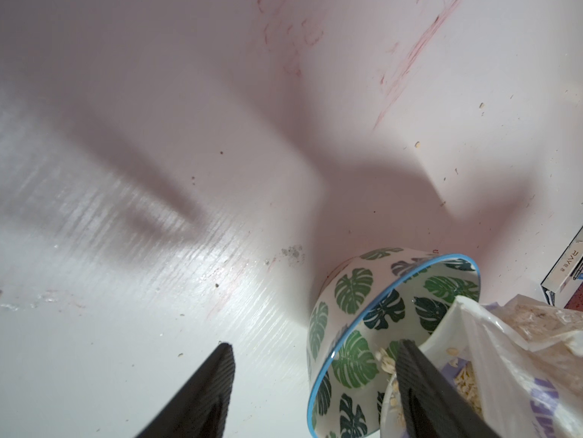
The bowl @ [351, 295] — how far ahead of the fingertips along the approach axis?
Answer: Roughly 28 millimeters ahead of the tips.
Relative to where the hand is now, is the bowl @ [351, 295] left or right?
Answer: Right for the bowl @ [351, 295].
